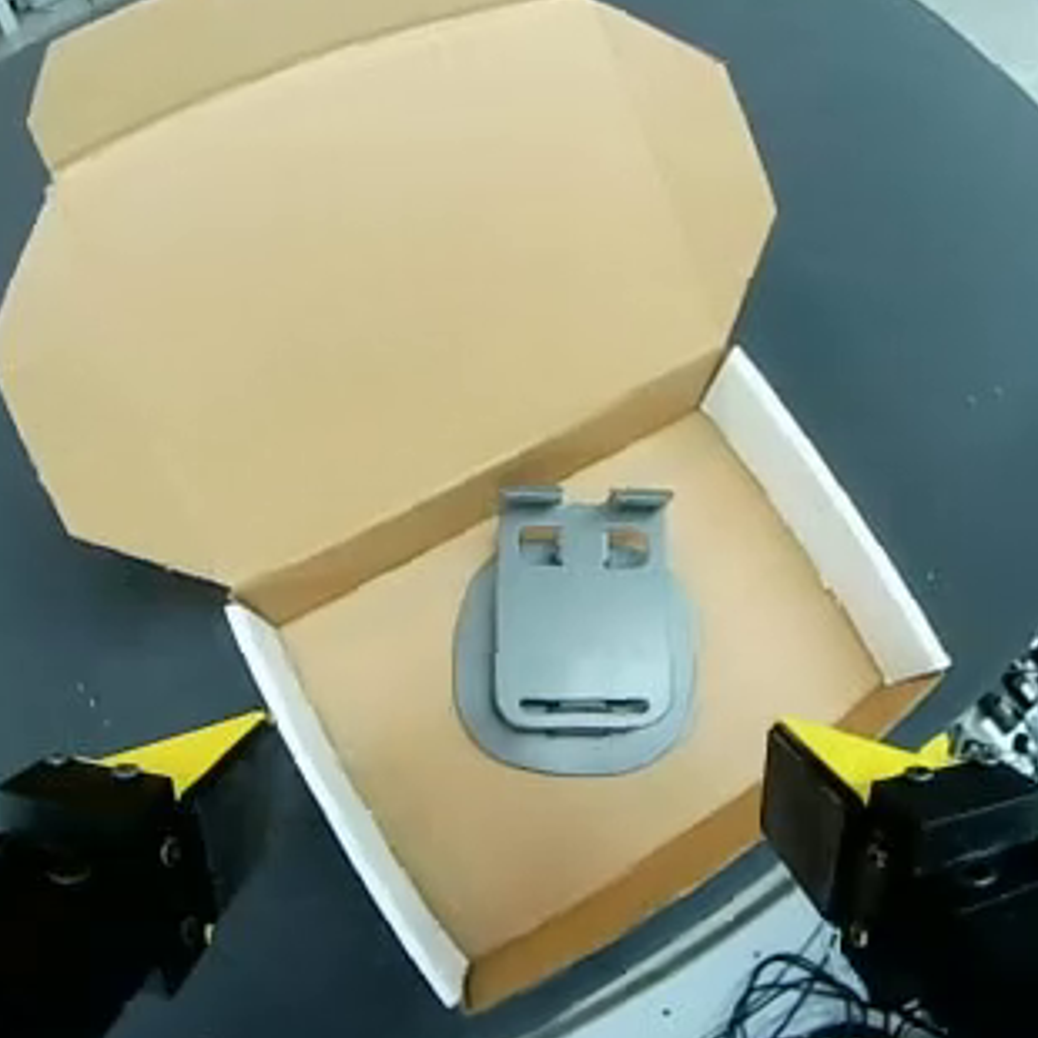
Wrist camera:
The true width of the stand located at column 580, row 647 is 0.083 m.
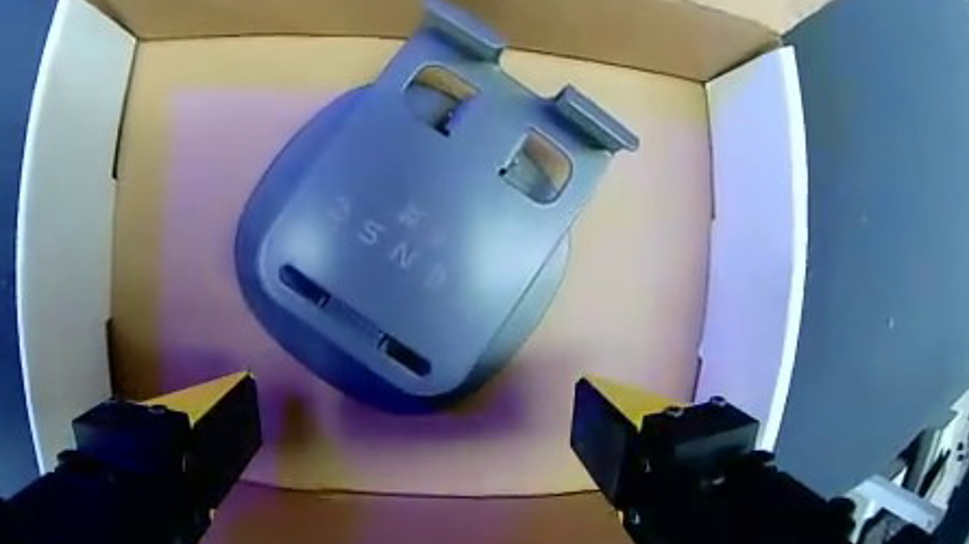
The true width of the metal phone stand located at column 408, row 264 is 0.079 m.
